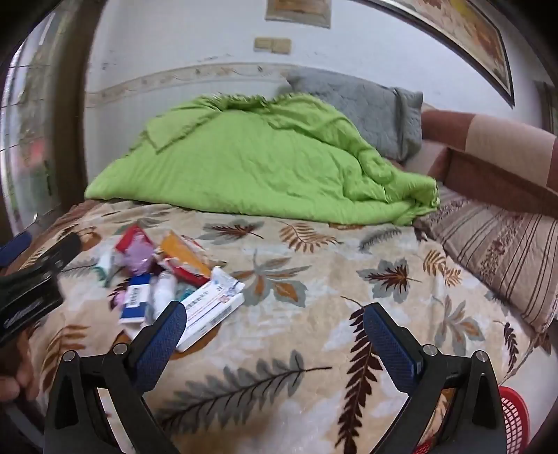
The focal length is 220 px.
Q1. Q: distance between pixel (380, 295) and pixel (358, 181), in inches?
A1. About 18 inches

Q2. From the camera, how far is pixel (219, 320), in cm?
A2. About 25 centimetres

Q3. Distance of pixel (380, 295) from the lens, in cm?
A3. About 34 centimetres

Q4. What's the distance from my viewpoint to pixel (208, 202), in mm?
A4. About 583 millimetres

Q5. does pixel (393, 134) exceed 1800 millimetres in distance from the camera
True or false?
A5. False

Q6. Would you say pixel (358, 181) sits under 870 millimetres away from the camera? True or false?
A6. True

